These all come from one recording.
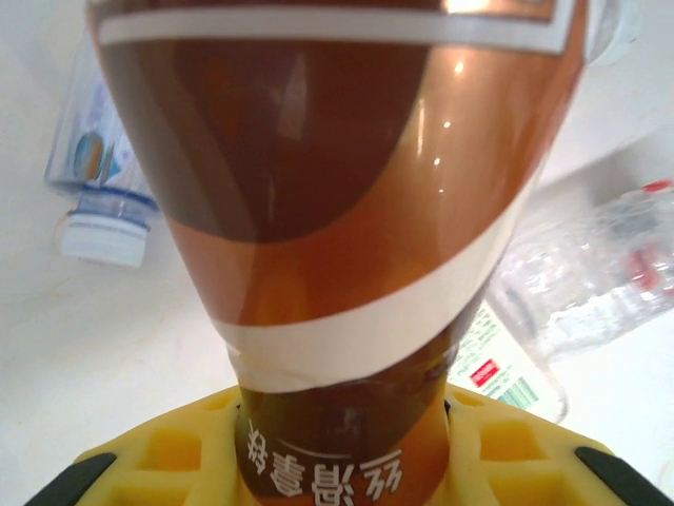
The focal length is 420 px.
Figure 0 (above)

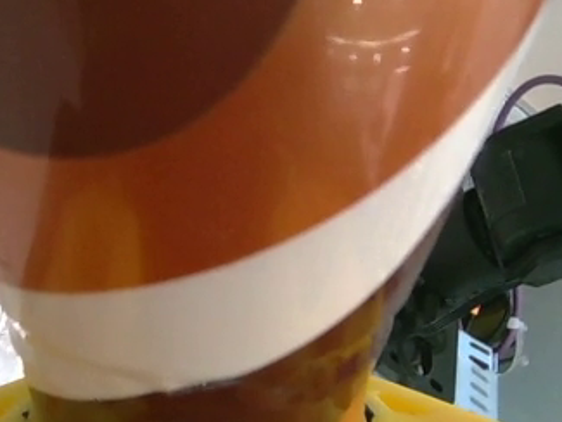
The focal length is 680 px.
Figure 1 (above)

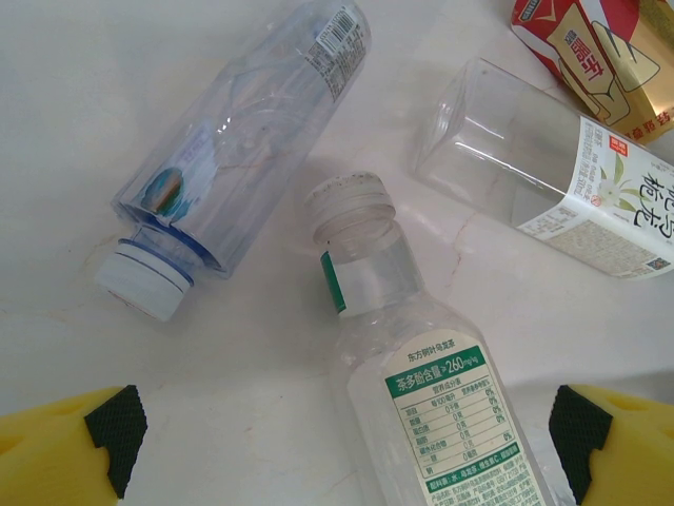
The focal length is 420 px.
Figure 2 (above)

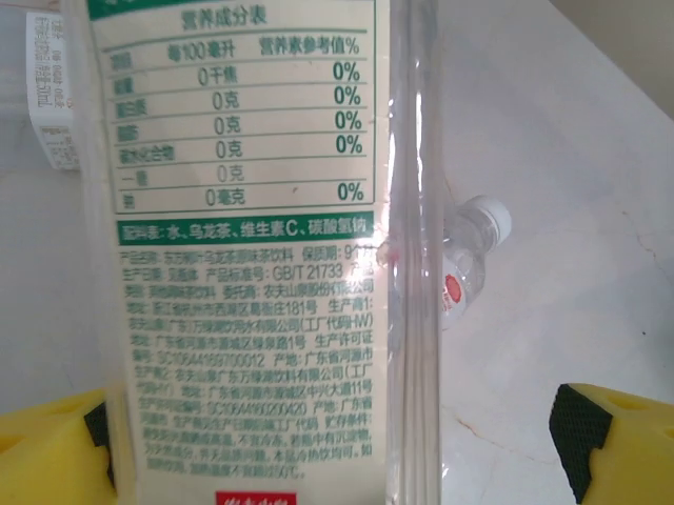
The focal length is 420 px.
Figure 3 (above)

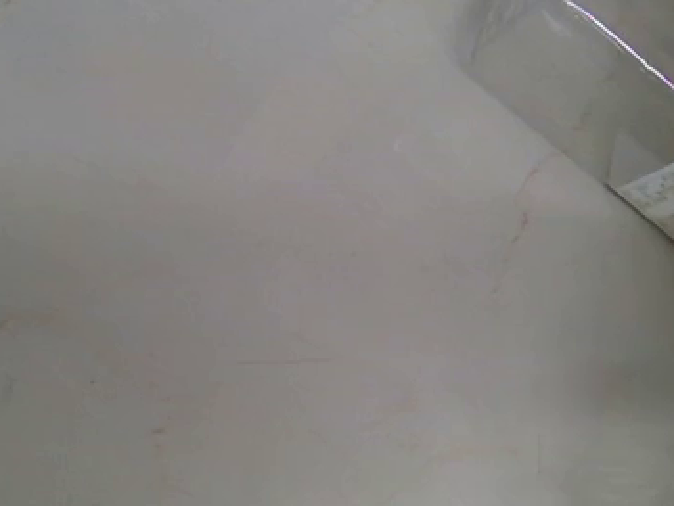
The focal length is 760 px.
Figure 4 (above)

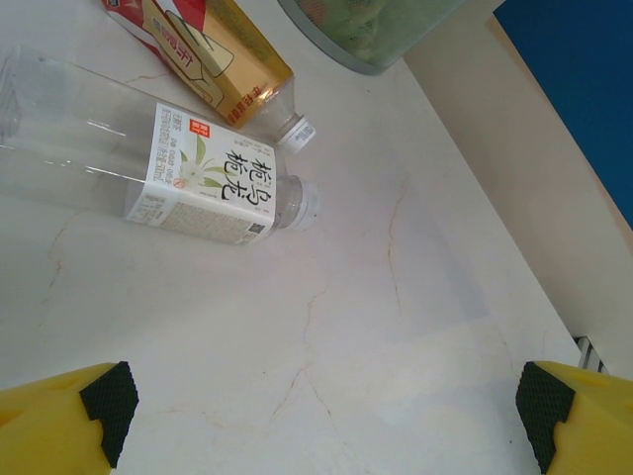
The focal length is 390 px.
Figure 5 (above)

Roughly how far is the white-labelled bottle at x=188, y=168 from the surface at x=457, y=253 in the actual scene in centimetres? 34.5
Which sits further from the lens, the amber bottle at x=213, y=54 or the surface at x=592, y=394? amber bottle at x=213, y=54
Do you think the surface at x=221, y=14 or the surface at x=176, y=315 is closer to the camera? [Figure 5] surface at x=176, y=315
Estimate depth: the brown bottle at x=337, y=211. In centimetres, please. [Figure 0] 4.1
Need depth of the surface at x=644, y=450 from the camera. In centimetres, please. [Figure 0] 24.4
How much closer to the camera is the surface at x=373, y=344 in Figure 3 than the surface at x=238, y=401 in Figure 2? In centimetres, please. 12.0
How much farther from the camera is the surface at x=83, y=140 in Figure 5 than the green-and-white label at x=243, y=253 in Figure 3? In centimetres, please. 13.5
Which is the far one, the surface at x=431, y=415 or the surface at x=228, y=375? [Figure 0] surface at x=228, y=375
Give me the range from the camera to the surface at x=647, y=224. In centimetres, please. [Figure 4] 28.7
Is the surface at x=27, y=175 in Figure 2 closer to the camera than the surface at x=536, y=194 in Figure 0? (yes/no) yes
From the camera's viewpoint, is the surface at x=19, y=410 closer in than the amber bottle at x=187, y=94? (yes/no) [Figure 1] no
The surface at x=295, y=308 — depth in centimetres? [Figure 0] 4.7
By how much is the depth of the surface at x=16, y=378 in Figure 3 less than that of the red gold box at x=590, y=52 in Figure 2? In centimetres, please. 10.0
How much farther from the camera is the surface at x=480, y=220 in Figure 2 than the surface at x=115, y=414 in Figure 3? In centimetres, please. 18.2
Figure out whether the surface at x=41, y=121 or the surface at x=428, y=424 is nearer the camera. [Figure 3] surface at x=41, y=121
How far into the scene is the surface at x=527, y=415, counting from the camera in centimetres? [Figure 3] 24.3
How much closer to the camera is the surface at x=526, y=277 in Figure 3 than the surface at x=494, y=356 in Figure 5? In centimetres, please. 13.0
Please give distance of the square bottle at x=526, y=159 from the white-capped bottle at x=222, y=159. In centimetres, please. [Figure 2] 15.5
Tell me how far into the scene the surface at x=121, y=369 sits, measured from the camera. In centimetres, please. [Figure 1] 5.1
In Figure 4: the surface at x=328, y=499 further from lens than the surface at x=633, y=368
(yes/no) no
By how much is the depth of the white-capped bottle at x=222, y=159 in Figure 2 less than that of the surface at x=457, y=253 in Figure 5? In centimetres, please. 29.1
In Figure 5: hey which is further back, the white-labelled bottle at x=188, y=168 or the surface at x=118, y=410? white-labelled bottle at x=188, y=168
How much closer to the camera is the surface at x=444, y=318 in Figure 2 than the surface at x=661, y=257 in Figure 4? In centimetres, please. 12.6
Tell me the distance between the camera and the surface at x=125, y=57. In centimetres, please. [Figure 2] 22.4
